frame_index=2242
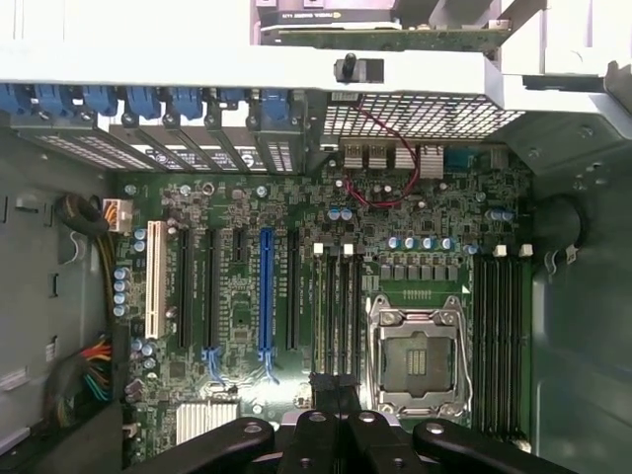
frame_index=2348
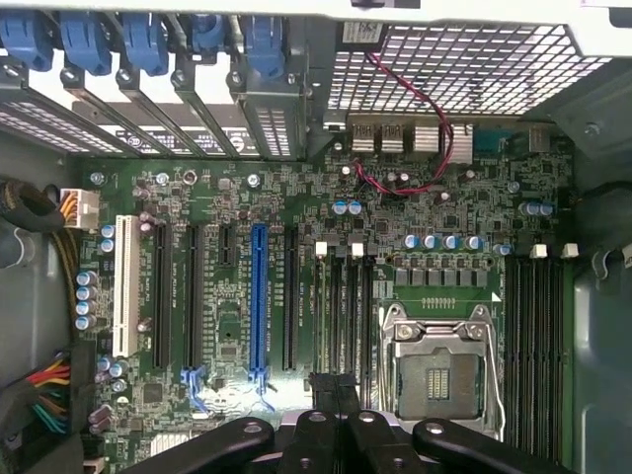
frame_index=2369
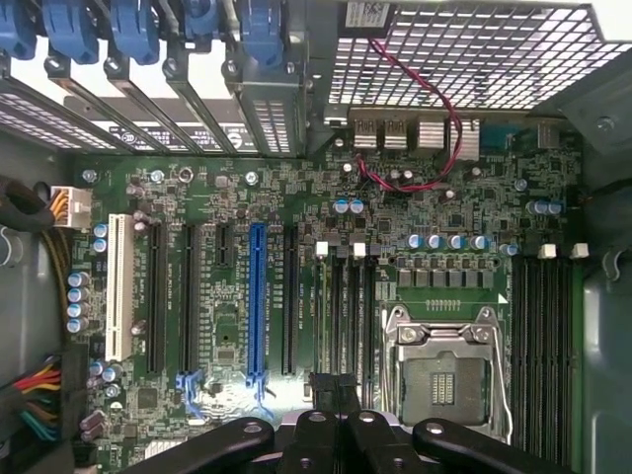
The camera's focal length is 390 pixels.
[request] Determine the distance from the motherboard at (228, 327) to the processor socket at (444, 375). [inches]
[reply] Roughly 5.5 inches.
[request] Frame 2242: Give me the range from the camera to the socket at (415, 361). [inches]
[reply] I'd say 11.9 inches.
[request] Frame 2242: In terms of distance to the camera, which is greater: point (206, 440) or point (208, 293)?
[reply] Farther: point (208, 293)
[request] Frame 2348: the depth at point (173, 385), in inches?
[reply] Roughly 9.9 inches.
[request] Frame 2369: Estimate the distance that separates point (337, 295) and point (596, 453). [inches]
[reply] Straight line: 7.5 inches.
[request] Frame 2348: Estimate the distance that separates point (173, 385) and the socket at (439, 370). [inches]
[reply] That's roughly 6.9 inches.
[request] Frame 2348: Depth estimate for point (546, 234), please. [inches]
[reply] 10.2 inches.
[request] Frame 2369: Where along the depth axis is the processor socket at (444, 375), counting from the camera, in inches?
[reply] The processor socket at (444, 375) sits about 9.6 inches away.
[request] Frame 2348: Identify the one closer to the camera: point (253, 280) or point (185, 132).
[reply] Point (185, 132).
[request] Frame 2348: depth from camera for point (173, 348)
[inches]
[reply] About 9.9 inches.
